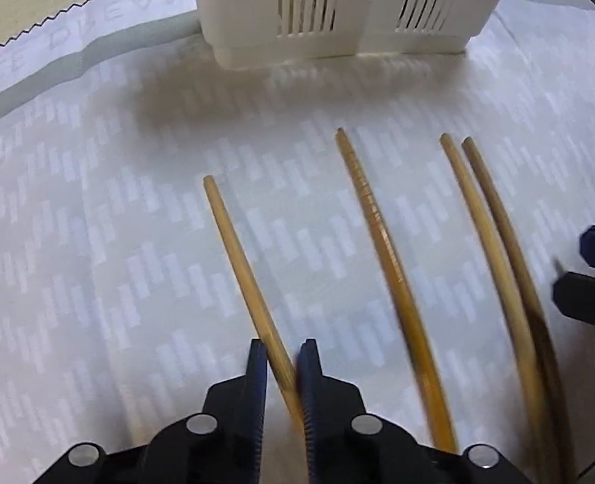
direct distance the surface at (260, 381)–the surface at (527, 196) = 14 cm
the surface at (369, 292) / the surface at (77, 419) distance = 12 cm
front-most of the surface at (527, 196), the surface at (260, 381) = The surface at (260, 381)
